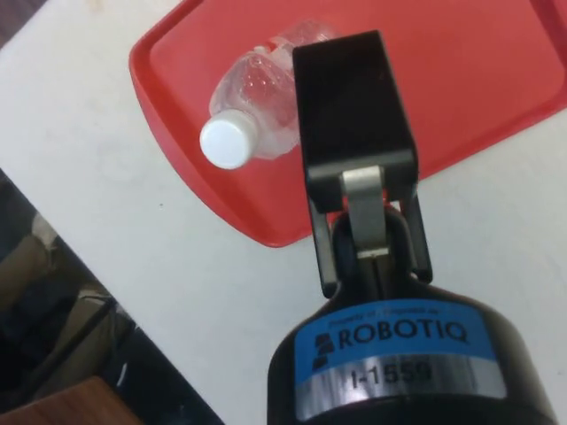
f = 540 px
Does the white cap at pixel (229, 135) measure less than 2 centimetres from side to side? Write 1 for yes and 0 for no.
0
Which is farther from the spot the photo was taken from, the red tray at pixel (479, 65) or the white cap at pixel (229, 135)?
the red tray
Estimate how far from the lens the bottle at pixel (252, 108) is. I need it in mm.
336 millimetres
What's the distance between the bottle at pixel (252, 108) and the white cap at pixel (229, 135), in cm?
3.9 centimetres
